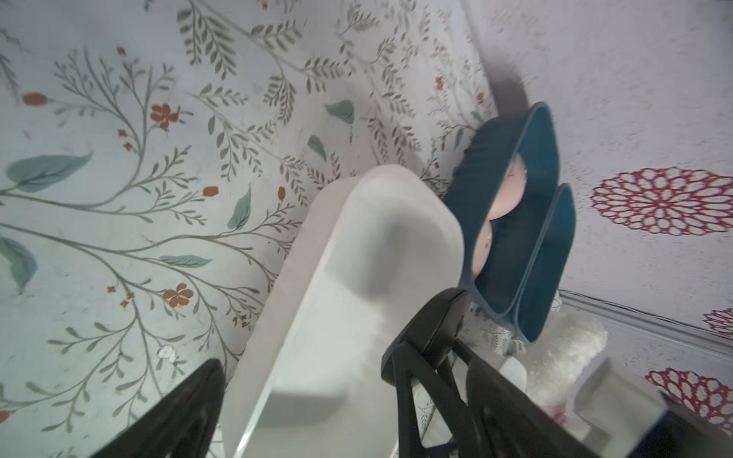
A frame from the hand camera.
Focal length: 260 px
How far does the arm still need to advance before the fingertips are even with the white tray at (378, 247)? 16.5 centimeters
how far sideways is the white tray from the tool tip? right: 3.0 centimeters
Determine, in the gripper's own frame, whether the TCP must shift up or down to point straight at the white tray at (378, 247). down
